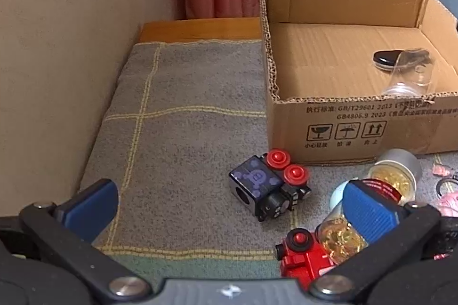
If rows were numbered upward starting from the bottom edge, which of the small red toy near x=303, y=260 or the black-and-red toy near x=267, y=183 would be in a higher-numbered row?
The black-and-red toy.
Viewed upside down, would the small red toy near x=303, y=260 look lower in the photo than the black-and-red toy near x=267, y=183?
No.
Would the cardboard box near x=327, y=109 appear on the right or left if this photo were shown mirrored?
Left.
Would the small red toy near x=303, y=260 be right of centre in a horizontally flipped copy of this image?
No.
